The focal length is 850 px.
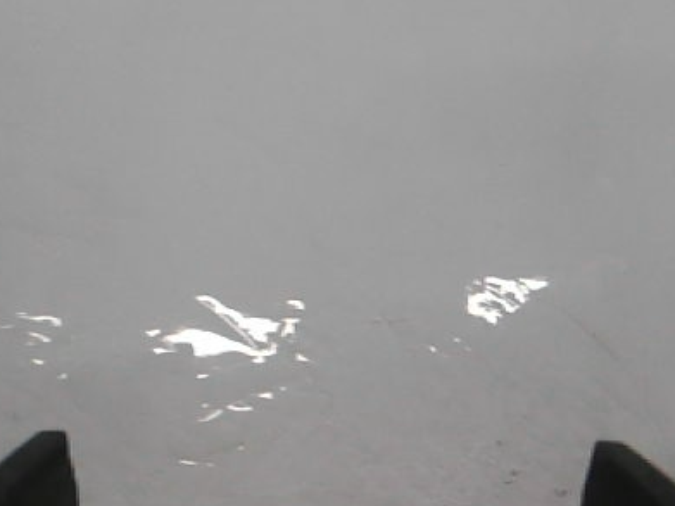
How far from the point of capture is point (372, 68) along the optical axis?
25.4 cm

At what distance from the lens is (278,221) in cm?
24.2

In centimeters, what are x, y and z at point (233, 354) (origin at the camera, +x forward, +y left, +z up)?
(23.5, 2.9, -2.8)

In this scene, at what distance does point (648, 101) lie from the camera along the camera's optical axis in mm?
291

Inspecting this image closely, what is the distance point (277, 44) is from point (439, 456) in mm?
132

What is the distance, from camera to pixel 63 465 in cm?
10.2

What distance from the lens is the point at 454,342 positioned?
10.30 inches

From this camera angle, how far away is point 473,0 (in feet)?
0.877

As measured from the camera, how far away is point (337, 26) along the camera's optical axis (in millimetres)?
250

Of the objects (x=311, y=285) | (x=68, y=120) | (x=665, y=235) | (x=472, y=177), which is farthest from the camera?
(x=665, y=235)

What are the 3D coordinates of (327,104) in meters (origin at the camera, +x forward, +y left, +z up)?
(0.248, 0.003, 0.043)

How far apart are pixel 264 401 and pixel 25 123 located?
0.097m

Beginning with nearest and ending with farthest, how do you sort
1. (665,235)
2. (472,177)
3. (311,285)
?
(311,285)
(472,177)
(665,235)

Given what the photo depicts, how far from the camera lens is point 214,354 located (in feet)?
0.766

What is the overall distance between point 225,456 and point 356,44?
4.91 inches

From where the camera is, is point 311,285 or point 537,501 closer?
point 311,285

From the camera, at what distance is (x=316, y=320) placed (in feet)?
0.803

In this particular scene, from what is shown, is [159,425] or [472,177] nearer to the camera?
[159,425]

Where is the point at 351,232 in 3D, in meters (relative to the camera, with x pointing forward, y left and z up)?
(0.250, -0.004, 0.006)

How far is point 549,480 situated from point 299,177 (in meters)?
0.127

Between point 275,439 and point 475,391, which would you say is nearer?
point 275,439

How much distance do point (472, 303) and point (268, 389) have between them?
70mm

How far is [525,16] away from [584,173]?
0.054 metres
